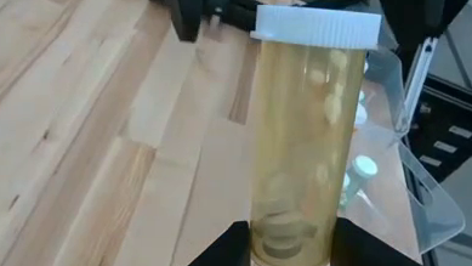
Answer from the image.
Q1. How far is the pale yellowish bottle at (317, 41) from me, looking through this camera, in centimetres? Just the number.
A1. 7.8

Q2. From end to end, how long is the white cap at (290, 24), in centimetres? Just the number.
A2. 2.5

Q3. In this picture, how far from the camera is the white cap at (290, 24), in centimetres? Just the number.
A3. 7.8

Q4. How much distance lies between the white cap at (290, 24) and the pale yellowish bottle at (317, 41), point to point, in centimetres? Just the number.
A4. 0.6

